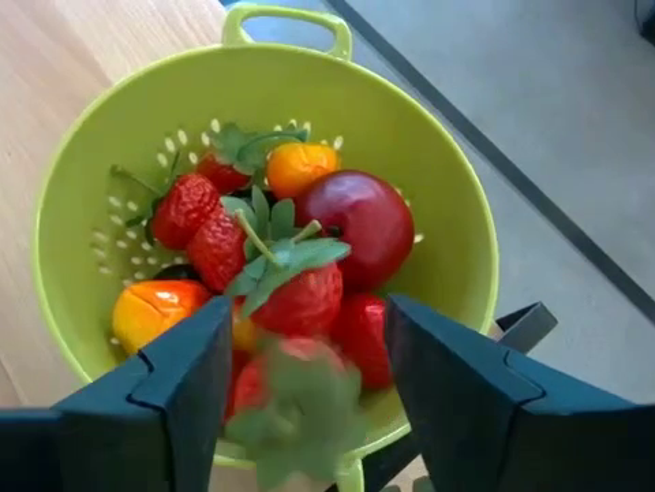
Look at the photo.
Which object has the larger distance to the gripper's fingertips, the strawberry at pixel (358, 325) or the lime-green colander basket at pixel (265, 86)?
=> lime-green colander basket
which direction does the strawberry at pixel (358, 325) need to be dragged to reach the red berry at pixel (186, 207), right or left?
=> left
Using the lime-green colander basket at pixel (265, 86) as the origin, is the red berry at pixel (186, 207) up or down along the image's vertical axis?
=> down
